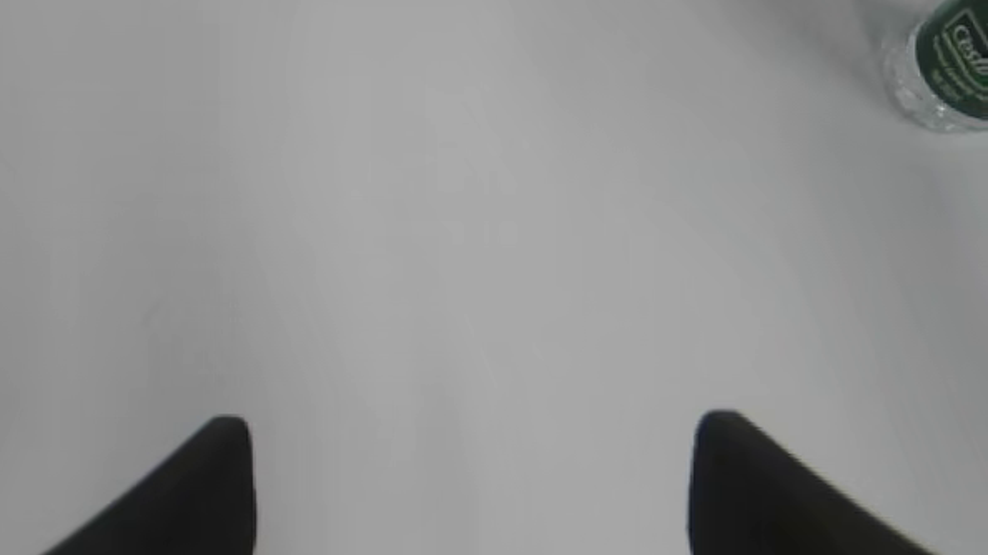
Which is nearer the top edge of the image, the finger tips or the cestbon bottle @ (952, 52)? The cestbon bottle @ (952, 52) is closer to the top edge than the finger tips.
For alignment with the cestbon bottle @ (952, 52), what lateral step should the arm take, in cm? Best guess: 21 centimeters to the right.
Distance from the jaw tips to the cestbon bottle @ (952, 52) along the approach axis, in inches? About 10 inches.
